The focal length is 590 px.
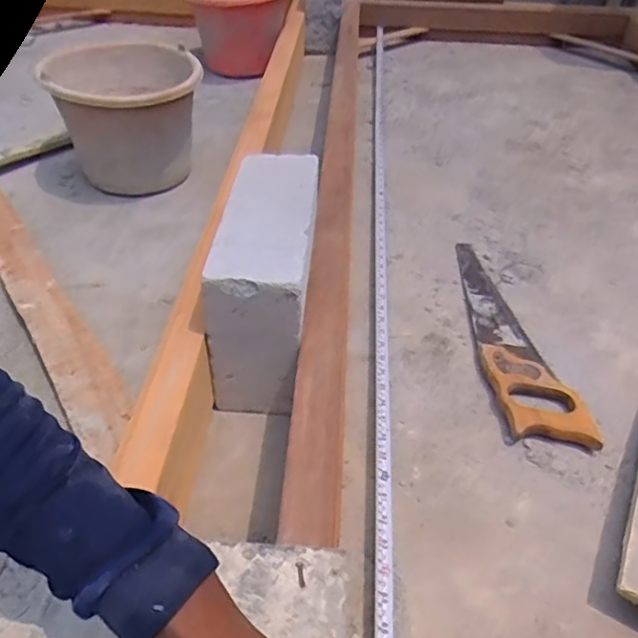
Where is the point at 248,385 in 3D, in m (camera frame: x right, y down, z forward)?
(-0.079, 0.075, 0.667)

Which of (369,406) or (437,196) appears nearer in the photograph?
(369,406)

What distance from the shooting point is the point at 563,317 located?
870 millimetres

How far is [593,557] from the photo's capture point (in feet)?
1.92

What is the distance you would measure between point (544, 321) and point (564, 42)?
1.40 metres

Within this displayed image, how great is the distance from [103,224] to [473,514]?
2.490ft

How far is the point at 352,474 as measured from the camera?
0.65m

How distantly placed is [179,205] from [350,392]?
51.3 cm

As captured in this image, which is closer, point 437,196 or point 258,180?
point 258,180

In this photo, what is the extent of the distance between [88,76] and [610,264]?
3.270 ft

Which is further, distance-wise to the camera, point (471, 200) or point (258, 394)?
point (471, 200)

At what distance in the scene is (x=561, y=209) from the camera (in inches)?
43.17

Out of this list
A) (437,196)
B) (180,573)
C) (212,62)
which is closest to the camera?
(180,573)

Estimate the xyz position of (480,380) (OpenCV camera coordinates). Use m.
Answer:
(0.207, 0.079, 0.759)

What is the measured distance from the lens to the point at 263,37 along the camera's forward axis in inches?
57.10

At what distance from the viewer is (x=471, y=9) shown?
185.5cm

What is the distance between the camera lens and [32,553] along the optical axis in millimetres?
291

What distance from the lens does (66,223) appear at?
3.297ft

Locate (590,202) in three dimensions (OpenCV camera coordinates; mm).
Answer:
(516, -220, 1126)

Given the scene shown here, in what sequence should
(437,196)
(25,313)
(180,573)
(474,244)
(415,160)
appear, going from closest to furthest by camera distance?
(180,573) → (25,313) → (474,244) → (437,196) → (415,160)

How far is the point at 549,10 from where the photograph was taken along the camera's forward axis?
1.79m

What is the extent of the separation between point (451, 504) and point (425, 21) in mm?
1784

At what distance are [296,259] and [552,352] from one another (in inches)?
15.76
